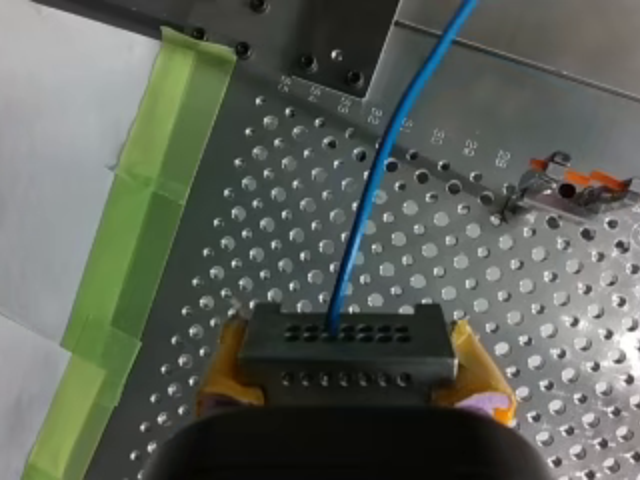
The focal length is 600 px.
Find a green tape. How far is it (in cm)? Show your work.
Position in the image: (193, 67)
Endpoints: (91, 252), (161, 275)
Size in the image = √((161 - 91)² + (275 - 252)²) = 74 px
Actual size ≈ 5.0 cm
Depth = focal length · actual size / size in the image = 600 · 5.0 / 74 = 40.5 cm
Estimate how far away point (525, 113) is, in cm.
35.2
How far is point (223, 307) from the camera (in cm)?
38.0
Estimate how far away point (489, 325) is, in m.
0.361
